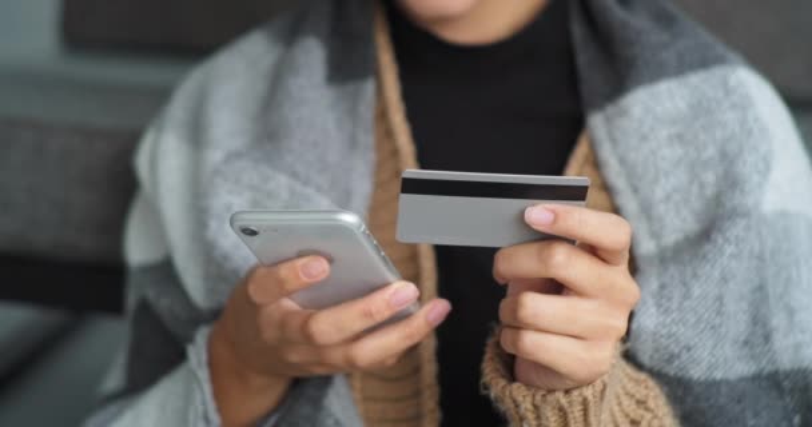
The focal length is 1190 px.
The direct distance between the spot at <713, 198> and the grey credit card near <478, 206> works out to 20.8 cm.
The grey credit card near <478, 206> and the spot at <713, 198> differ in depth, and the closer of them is the grey credit card near <478, 206>.
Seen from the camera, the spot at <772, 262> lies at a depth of 67.3 cm.
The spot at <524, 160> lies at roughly 75.3 cm from the camera.
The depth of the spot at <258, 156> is 75.5 cm.
